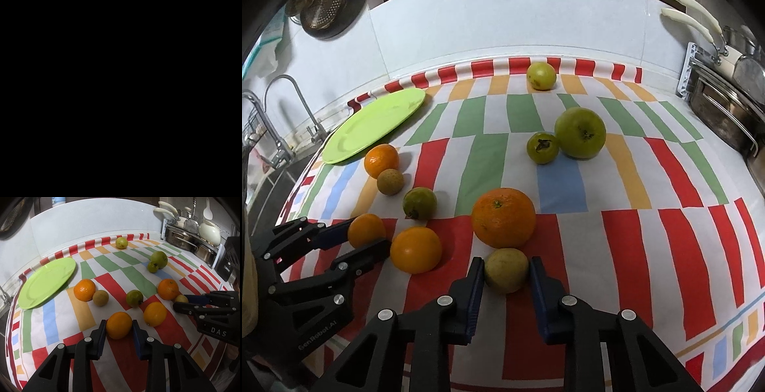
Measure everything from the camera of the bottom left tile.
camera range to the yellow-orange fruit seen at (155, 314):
4.5 in.
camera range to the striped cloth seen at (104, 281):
7.8 in.
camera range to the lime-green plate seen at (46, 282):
8.1 in.
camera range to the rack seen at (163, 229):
16.9 in.
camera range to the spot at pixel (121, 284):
7.4 in.
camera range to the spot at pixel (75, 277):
8.4 in.
